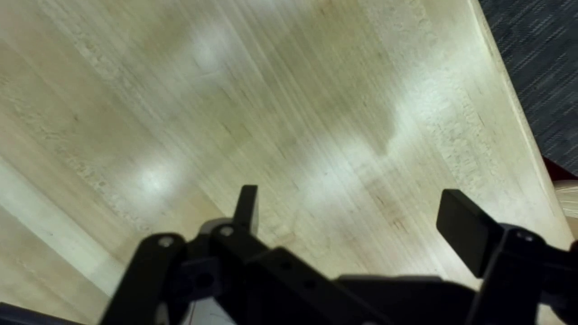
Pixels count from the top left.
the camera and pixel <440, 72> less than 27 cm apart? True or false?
True.
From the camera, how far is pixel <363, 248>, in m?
0.223
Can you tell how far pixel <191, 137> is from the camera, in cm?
18.8
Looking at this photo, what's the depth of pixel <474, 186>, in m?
0.208
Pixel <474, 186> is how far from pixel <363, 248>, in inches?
3.2
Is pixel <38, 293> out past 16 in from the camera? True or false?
False.
